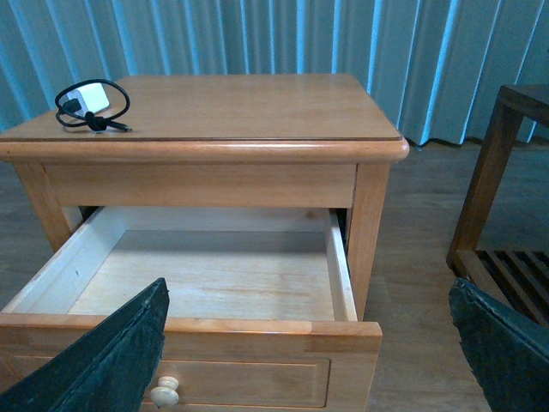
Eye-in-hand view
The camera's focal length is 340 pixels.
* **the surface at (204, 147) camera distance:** 37.9 cm
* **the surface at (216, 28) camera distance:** 144.6 cm
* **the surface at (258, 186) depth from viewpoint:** 41.2 cm
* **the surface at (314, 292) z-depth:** 45.2 cm
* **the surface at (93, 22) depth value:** 137.3 cm
